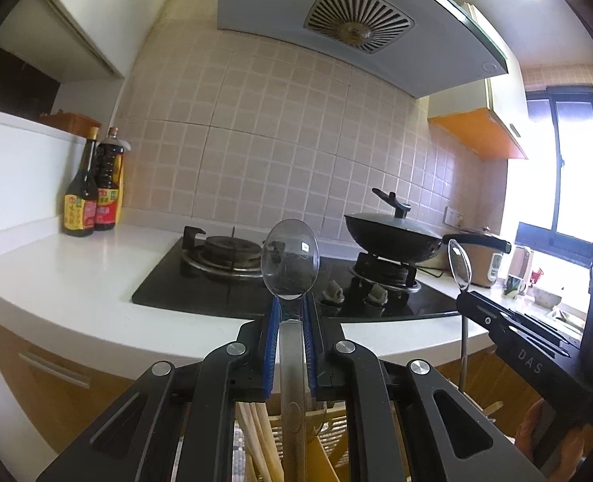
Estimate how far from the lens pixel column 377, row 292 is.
roughly 43.5cm
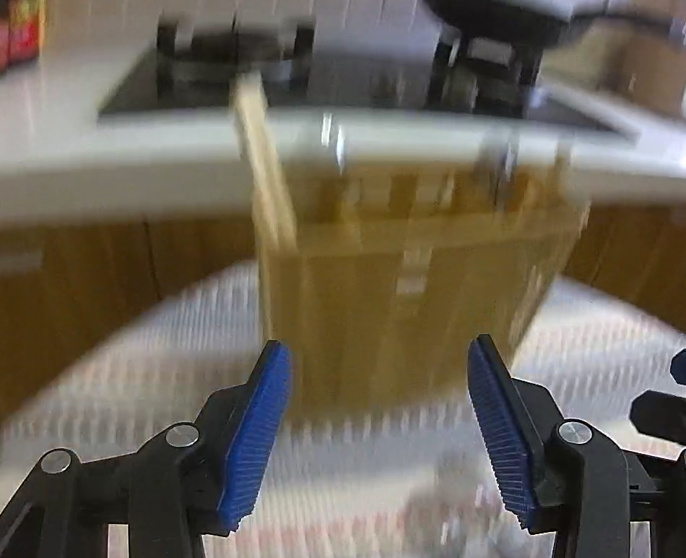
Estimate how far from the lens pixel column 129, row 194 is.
roughly 31.5cm
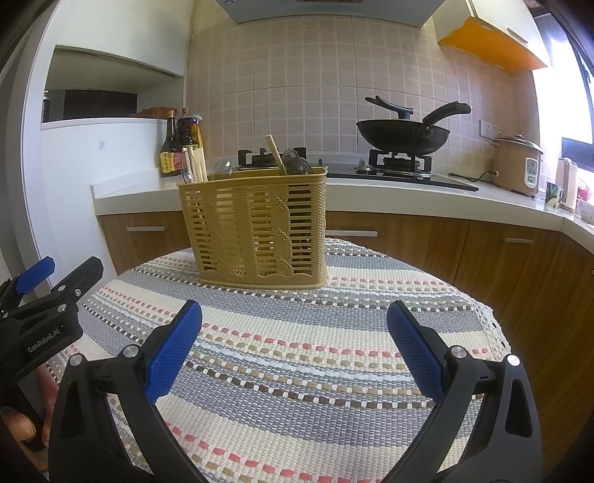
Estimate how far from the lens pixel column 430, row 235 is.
roughly 42.7cm
